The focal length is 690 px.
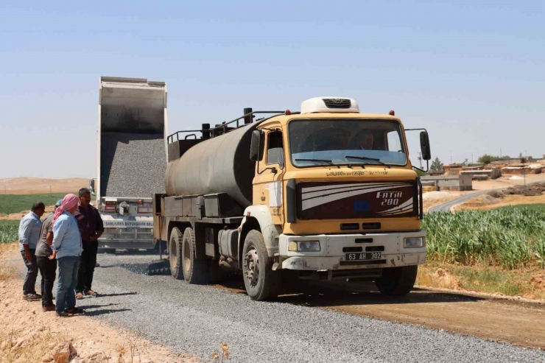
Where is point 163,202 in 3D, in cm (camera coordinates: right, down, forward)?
(-289, 55, 1836)

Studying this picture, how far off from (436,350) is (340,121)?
16.8 feet

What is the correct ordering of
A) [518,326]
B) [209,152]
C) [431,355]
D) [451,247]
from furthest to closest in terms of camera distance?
[451,247], [209,152], [518,326], [431,355]

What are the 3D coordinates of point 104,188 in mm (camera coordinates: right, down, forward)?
(-5076, 201, 21031)

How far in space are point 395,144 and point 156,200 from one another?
896cm

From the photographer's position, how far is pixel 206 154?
1499 cm

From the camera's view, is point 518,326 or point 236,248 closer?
point 518,326

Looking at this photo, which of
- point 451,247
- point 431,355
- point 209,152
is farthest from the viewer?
point 451,247

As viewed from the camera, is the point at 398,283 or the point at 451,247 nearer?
the point at 398,283

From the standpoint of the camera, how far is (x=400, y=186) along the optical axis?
11.0 metres

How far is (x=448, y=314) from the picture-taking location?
31.3 feet

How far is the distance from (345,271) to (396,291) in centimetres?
129

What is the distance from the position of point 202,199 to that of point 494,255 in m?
8.29

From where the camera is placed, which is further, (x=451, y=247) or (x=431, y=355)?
(x=451, y=247)

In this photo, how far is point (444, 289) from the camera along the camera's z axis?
13.8 m

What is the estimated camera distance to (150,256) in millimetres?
23531

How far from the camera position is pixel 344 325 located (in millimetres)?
8648

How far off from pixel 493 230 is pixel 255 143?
32.7 feet

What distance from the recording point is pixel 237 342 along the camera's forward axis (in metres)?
7.85

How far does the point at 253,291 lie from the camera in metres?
11.7

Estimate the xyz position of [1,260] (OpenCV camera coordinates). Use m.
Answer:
(-10.50, 3.05, 26.86)

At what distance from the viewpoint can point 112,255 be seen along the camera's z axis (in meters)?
24.5

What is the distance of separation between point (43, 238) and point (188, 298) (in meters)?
2.67
